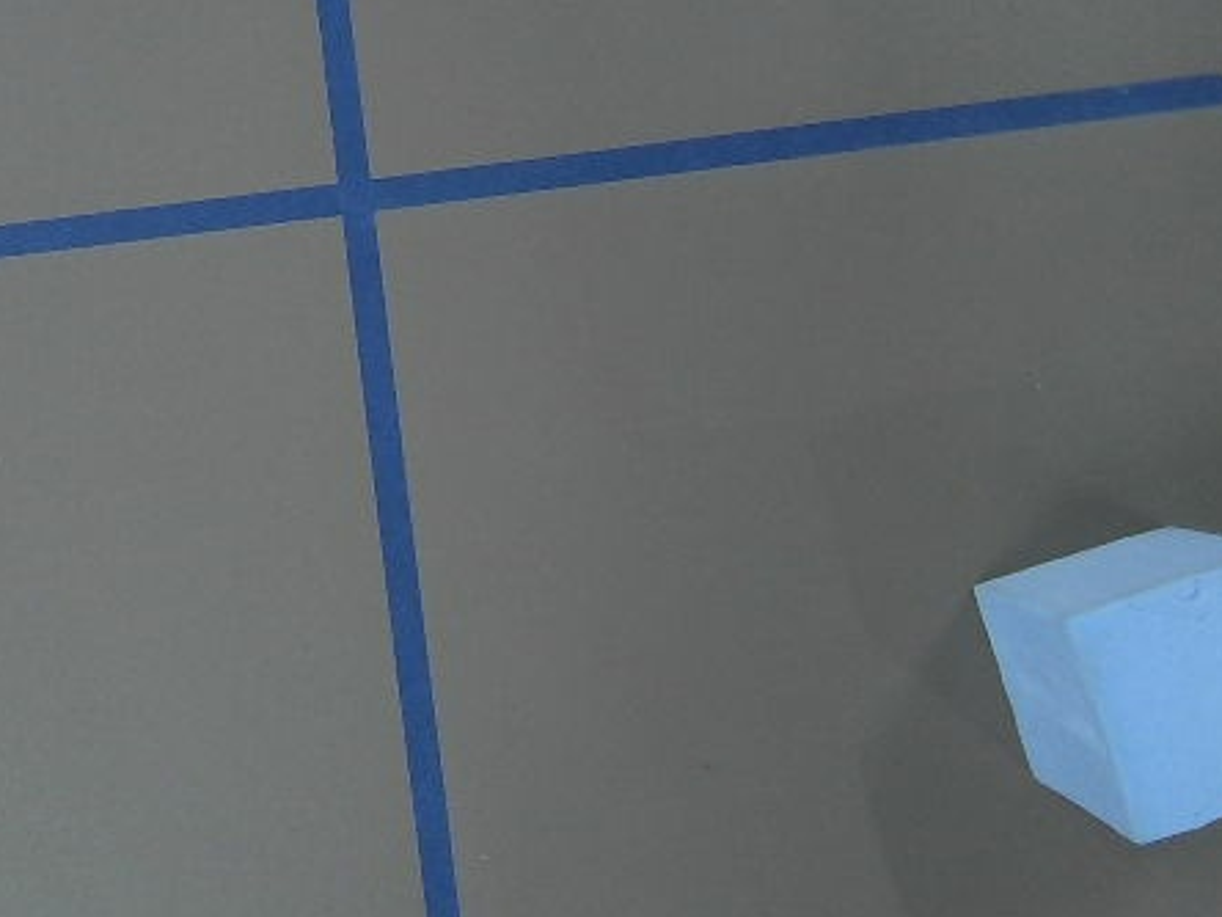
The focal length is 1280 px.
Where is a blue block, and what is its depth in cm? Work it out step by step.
Position in the image: (1149, 651)
Edge pixels: (1125, 541), (1212, 820)
Size in the image = sqrt((1212 - 1125)^2 + (820 - 541)^2) = 292 px
Physical size: about 7.6 cm
Depth = focal length * physical size / size in the image = 1280 * 7.6 / 292 = 33.3 cm
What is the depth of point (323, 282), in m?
0.388
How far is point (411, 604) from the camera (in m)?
0.384
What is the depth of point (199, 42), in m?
0.391
